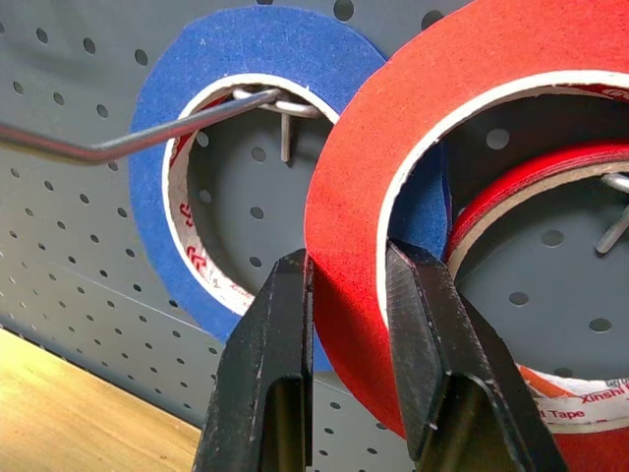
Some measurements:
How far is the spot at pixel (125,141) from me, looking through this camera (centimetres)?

7.5 cm.

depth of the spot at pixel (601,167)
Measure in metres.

0.090 m.

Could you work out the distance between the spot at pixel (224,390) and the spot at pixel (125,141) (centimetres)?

5.0 cm.

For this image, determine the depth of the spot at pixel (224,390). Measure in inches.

2.4 in.

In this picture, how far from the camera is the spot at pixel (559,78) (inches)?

3.0 in.

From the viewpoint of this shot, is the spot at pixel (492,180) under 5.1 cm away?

No.

